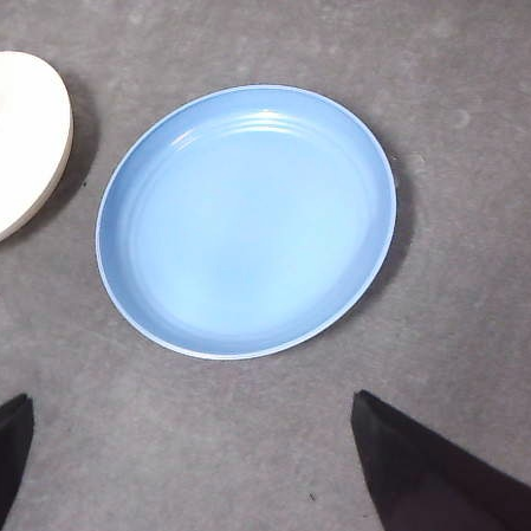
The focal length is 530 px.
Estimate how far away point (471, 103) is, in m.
0.36
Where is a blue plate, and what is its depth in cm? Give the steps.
Pixel: (245, 224)
Opposite edges: (117, 308), (373, 137)
Span in the image = sqrt((373 - 117)^2 + (308 - 137)^2) = 308 px
Real span: about 19.6 cm
Distance = focal length * real span / span in the image = 530 * 19.6 / 308 = 33.7 cm
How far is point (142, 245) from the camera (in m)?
0.38
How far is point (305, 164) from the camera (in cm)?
37.0
